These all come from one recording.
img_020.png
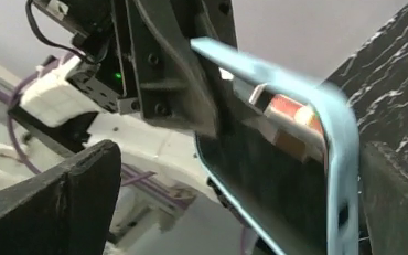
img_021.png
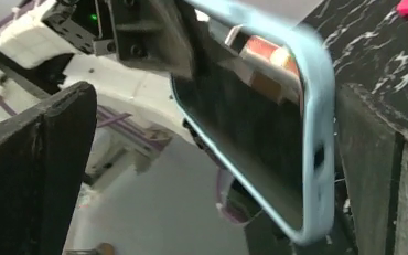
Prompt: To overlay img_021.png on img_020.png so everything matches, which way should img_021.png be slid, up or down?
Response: Down.

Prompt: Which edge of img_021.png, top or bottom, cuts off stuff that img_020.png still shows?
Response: Top.

